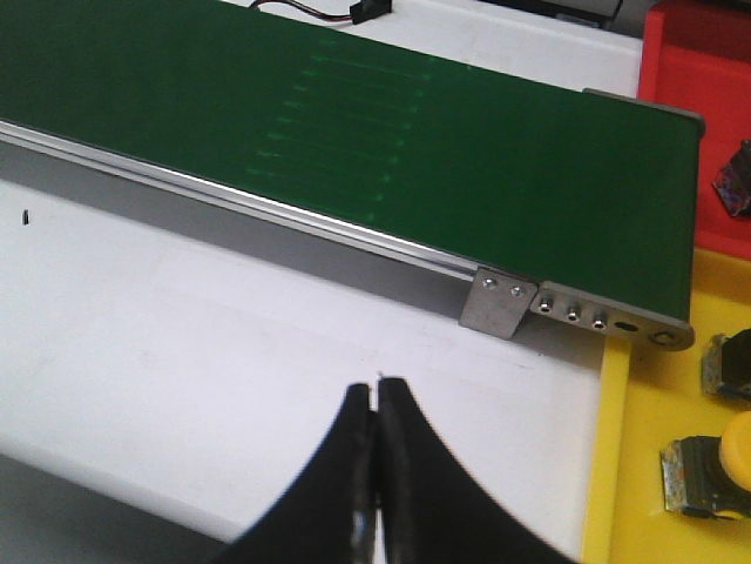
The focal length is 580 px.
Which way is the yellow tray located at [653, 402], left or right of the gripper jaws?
right
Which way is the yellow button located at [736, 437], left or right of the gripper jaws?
right
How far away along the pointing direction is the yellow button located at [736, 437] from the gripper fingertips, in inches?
5
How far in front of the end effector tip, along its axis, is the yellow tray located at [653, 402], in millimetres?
199
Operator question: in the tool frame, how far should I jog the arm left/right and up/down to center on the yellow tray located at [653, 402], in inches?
6 to the right; 5 down
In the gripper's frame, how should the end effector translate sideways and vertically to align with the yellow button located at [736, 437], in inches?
6 to the right; 4 down
